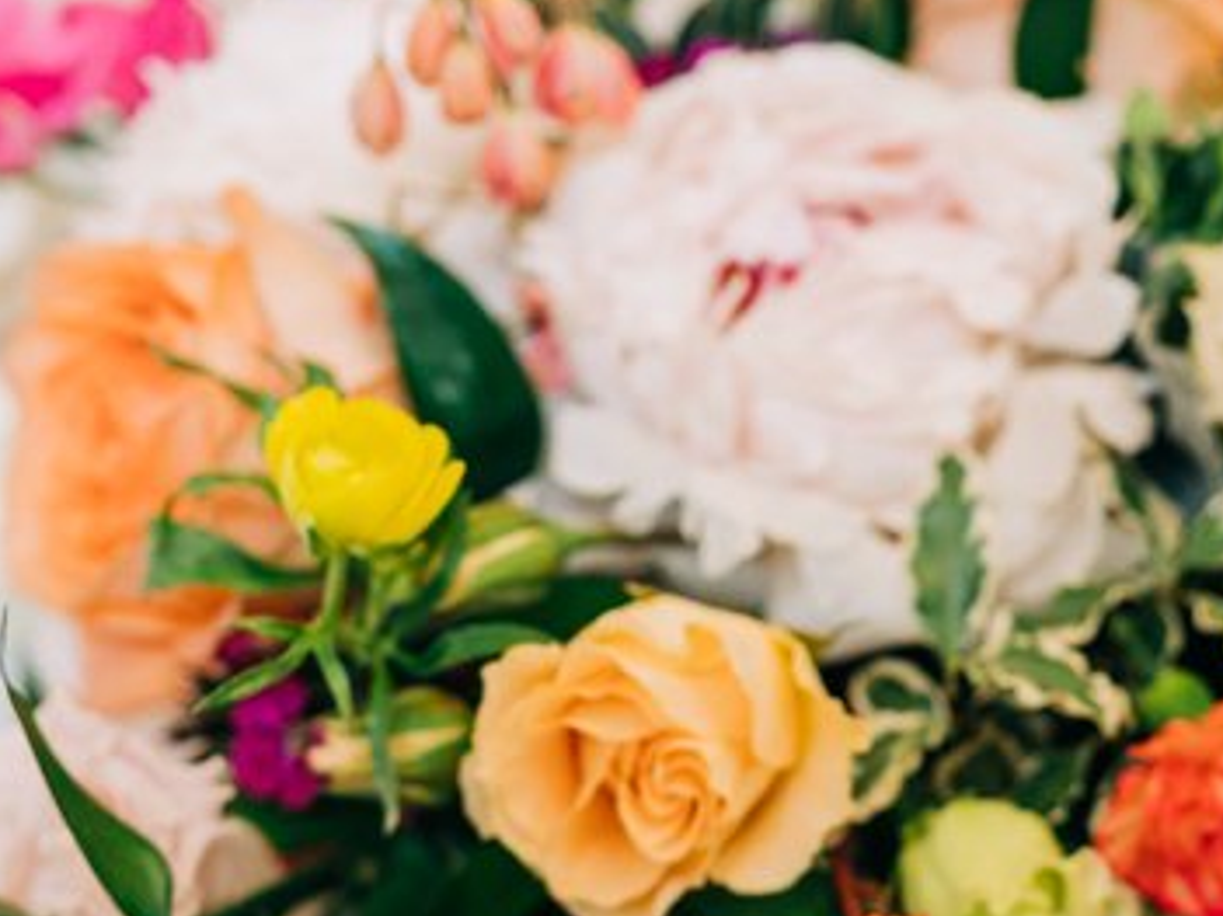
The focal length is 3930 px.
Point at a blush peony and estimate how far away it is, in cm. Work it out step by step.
Pixel: (841, 329)
Edges: (534, 276), (1137, 381)
Size in pixels = √((1137 − 534)² + (381 − 276)²) = 612 px
Real size ≈ 10.6 cm
Depth = focal length × real size / size in pixels = 3930 × 10.6 / 612 = 68.1 cm
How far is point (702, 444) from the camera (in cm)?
67.3
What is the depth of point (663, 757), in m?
0.625
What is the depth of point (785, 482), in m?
0.672
